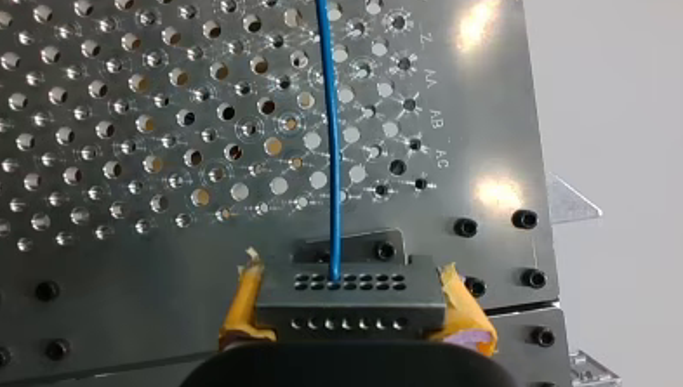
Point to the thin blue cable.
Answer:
(331,122)

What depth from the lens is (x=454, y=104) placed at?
262 mm

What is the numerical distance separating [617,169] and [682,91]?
54 millimetres

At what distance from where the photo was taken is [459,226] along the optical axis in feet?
0.85

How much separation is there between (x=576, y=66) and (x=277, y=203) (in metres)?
0.17

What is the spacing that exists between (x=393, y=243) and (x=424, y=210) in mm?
23

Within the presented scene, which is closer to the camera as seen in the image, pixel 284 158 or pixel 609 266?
pixel 284 158

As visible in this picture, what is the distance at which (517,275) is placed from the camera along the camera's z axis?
0.26 meters

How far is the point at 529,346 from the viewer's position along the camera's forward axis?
26.3cm

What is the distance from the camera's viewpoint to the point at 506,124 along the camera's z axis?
262mm

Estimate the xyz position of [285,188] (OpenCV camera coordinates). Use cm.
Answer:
(-2.8, -0.3, 26.1)

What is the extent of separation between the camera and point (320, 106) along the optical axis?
0.26m

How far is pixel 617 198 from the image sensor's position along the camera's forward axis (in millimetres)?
282

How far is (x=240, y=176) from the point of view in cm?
26.1

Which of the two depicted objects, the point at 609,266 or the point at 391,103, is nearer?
the point at 391,103

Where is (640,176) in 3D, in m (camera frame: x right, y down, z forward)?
(0.159, -0.009, 0.282)

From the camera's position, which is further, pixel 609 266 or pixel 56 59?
pixel 609 266

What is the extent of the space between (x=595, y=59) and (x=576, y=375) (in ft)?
0.56
